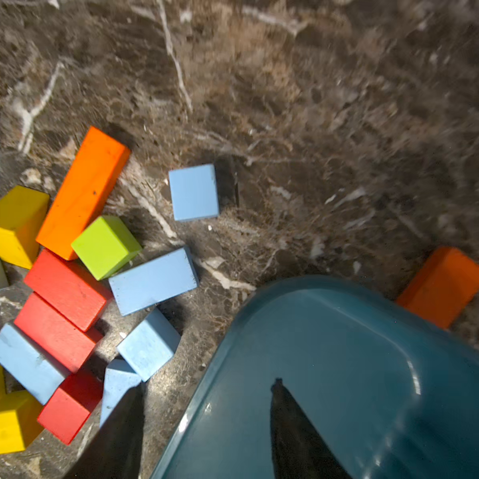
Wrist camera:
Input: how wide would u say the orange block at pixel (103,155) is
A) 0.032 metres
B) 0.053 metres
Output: A)
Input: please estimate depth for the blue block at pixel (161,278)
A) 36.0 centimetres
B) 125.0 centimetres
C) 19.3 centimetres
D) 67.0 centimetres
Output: C)
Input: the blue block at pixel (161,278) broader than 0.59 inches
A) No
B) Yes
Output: B)
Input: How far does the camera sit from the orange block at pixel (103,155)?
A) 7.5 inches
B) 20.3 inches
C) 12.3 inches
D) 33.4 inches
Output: A)
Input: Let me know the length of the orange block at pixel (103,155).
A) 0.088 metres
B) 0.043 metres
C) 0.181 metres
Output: A)
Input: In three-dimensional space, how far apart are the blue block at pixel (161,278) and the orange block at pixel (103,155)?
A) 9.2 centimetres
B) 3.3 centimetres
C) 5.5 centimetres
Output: A)
